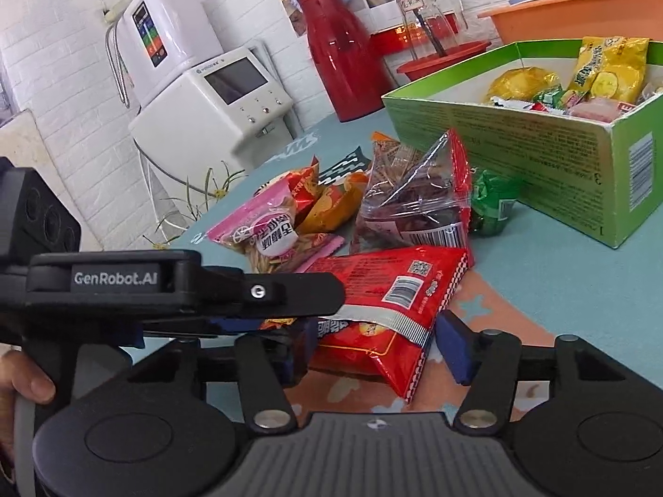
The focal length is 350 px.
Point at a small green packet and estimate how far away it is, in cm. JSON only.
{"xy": [494, 203], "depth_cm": 19.8}
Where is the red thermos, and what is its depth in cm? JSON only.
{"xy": [339, 57], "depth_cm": 62.6}
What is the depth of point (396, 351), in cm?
14.0
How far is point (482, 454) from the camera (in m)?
0.05
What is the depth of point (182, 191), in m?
0.91
